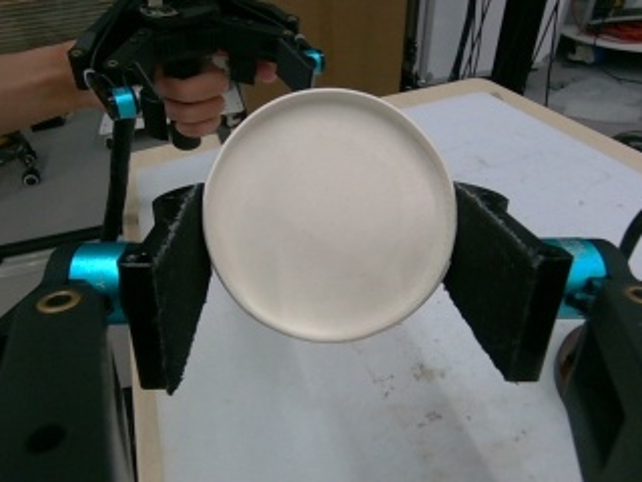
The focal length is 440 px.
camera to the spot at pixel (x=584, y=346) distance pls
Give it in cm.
7.7
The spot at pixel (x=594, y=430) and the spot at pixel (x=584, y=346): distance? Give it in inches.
0.5
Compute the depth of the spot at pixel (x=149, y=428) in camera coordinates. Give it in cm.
27.0
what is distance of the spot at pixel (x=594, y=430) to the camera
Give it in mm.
70
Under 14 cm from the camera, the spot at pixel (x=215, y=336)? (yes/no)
No
